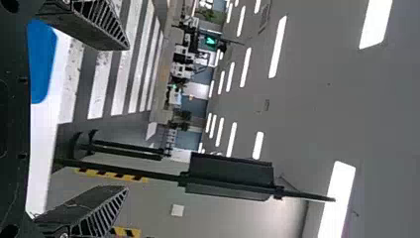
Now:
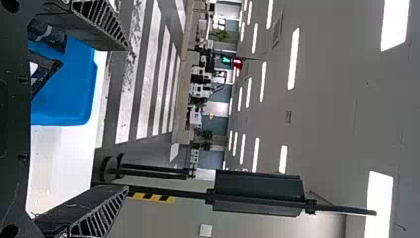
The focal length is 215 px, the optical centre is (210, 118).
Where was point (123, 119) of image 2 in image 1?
[97, 94]
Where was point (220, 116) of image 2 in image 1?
[200, 98]
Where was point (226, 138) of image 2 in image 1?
[204, 120]
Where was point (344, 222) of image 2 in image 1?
[306, 208]
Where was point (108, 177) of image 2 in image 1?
[78, 153]
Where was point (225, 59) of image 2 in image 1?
[209, 40]
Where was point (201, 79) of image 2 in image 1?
[183, 59]
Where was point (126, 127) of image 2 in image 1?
[100, 103]
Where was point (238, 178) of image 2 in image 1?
[212, 162]
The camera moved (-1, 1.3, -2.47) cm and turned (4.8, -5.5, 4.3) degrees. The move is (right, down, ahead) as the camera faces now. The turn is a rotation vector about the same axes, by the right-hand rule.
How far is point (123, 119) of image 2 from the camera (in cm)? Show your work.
In image 1: (97, 94)
Lens distortion: small
With the camera's turn undone = (97, 94) rotated by (-4.8, 5.5, -4.3) degrees = (122, 120)
Disparity in x = 122 − 123 = -1 px, too small to triangulate
Depth ≈ 264.7 cm
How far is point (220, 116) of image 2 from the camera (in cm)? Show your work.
In image 1: (200, 98)
Lens distortion: small
With the camera's turn undone = (200, 98) rotated by (-4.8, 5.5, -4.3) degrees = (220, 116)
Disparity in x = 220 − 220 = 0 px, too small to triangulate
Depth ≈ 1242.7 cm
